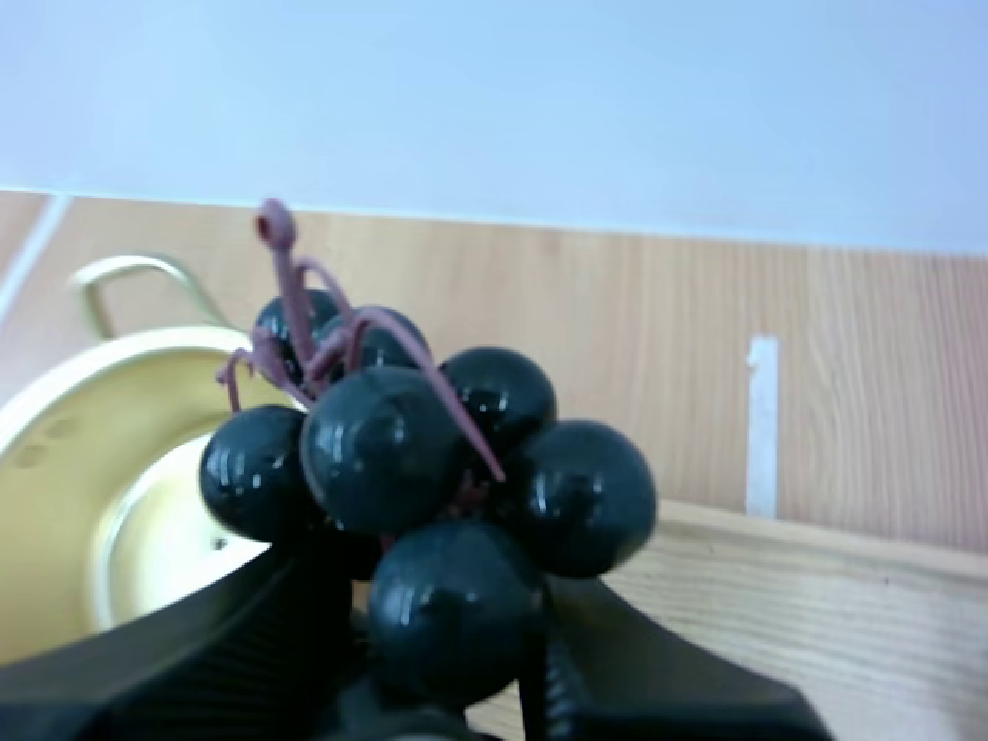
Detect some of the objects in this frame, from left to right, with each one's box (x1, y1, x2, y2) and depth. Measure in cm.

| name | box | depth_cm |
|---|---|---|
| gold metal pot | [0, 255, 266, 664] | 28.3 |
| light wooden board | [0, 199, 988, 551] | 27.0 |
| light wooden board | [0, 193, 48, 275] | 40.6 |
| light wooden board | [471, 503, 988, 741] | 21.8 |

